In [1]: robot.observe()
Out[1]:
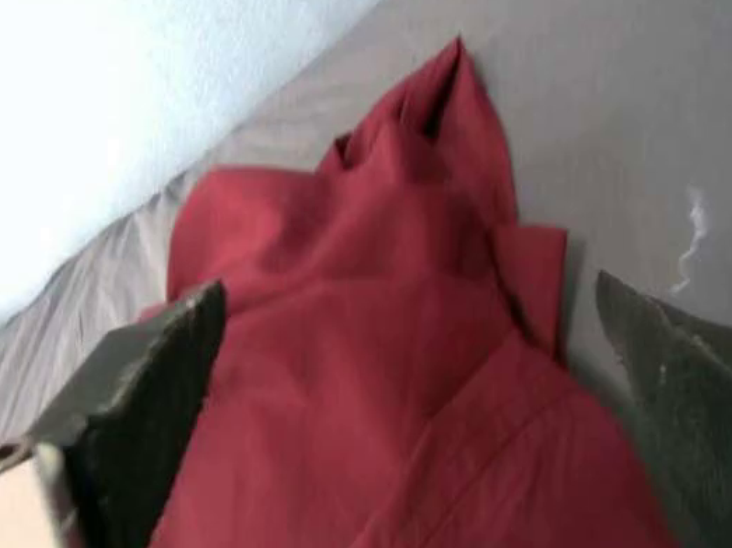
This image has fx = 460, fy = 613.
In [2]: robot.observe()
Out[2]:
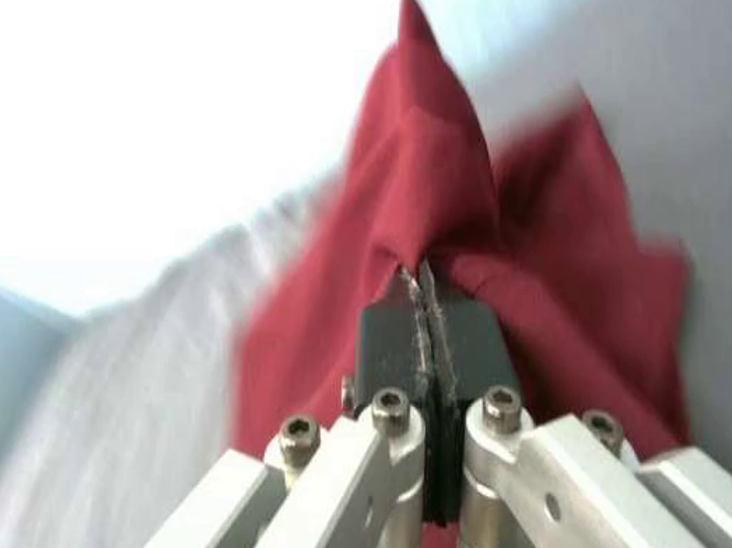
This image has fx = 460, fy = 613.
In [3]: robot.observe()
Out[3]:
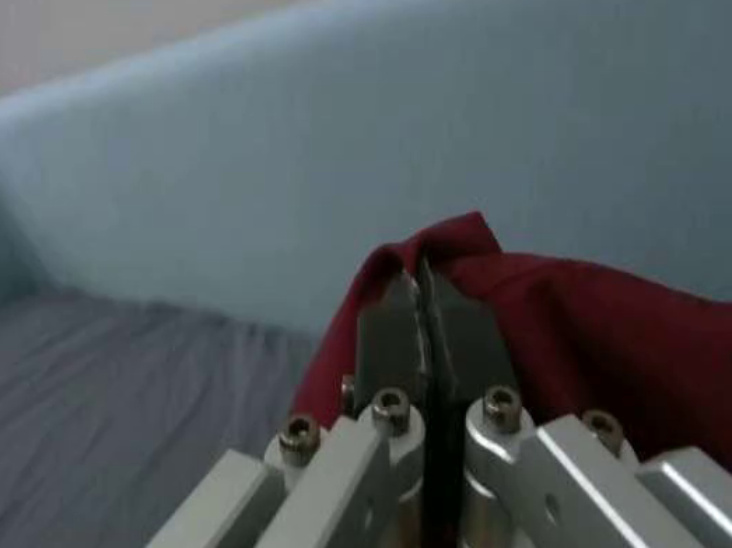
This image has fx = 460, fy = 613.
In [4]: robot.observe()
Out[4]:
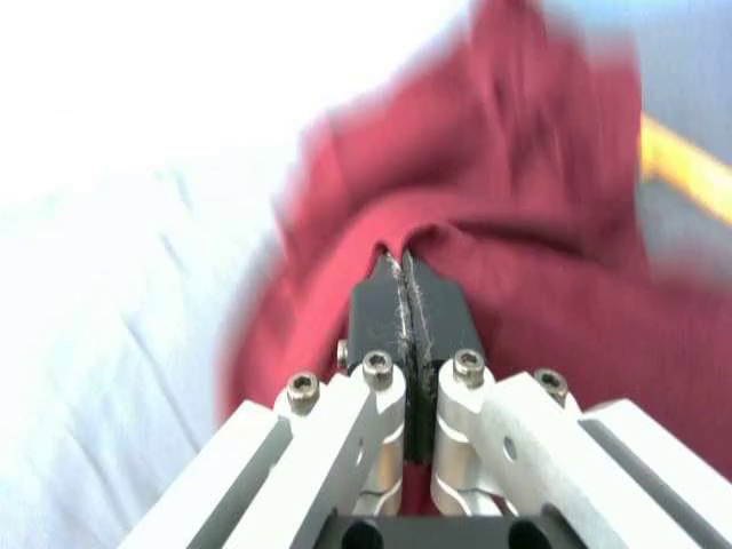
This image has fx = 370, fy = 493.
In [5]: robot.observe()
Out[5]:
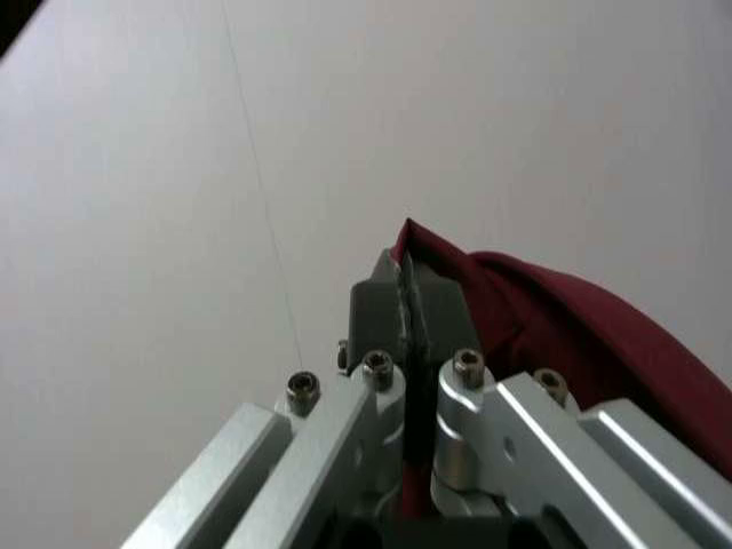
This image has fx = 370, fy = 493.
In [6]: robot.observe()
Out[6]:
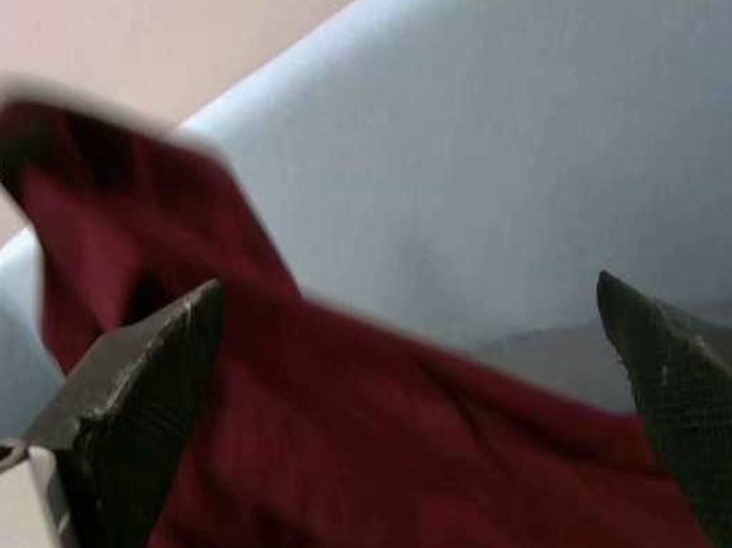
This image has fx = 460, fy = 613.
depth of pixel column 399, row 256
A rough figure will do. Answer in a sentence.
I'd say 65 cm.
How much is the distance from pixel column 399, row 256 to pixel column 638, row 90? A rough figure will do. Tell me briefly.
Approximately 32 cm.
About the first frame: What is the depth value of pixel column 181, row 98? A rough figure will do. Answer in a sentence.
That's 52 cm.
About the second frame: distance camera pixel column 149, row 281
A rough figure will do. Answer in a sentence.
The camera is 90 cm from pixel column 149, row 281.
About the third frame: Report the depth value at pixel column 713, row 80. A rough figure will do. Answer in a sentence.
That's 40 cm.
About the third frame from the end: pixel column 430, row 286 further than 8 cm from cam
yes
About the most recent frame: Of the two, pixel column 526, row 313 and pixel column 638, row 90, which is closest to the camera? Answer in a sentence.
The nearer one is pixel column 638, row 90.
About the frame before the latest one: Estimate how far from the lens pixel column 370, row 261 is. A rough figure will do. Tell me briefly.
Roughly 62 cm.
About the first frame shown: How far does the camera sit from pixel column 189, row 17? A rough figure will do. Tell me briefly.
Around 45 cm.
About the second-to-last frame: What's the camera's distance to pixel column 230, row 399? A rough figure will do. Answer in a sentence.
It's 75 cm away.
